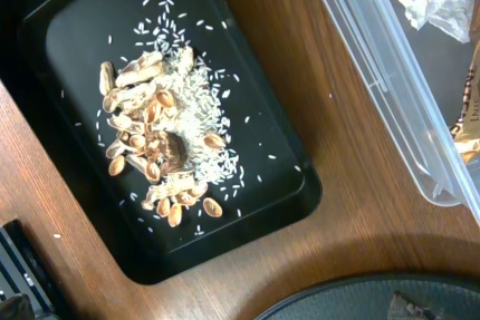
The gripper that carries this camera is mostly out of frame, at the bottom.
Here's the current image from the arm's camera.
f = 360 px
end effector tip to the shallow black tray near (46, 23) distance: 31.3 cm
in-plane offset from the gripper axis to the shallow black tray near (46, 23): left by 14.6 cm, up by 6.0 cm
